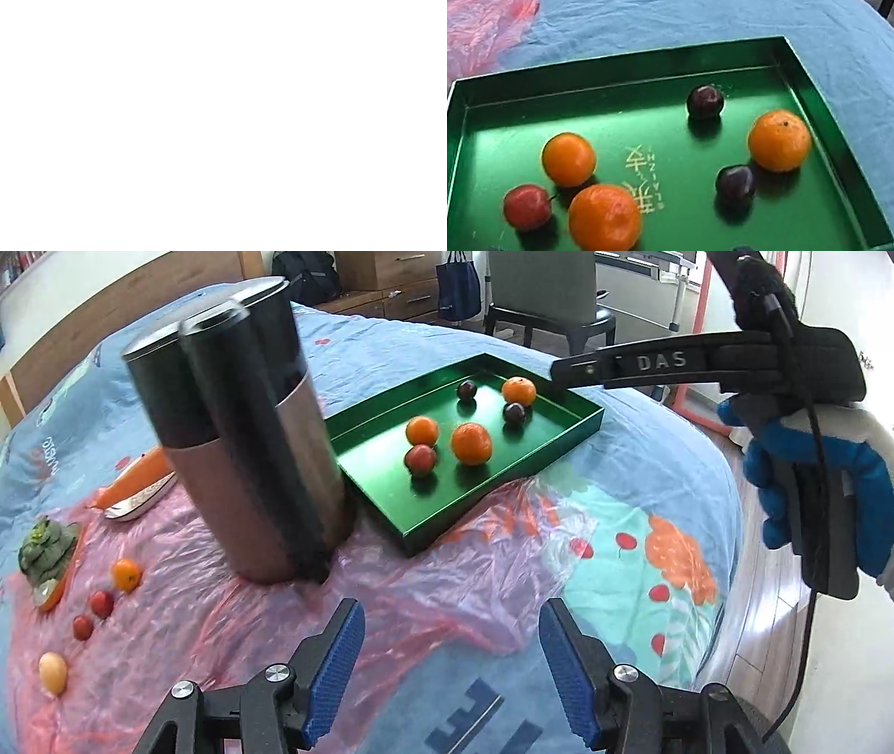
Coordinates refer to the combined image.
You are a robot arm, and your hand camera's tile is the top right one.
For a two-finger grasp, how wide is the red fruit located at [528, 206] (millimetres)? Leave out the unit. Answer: 33
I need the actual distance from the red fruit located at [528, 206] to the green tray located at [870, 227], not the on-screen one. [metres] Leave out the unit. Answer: 0.23
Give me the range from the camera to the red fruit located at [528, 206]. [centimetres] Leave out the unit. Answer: 29
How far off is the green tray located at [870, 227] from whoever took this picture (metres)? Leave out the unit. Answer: 0.26
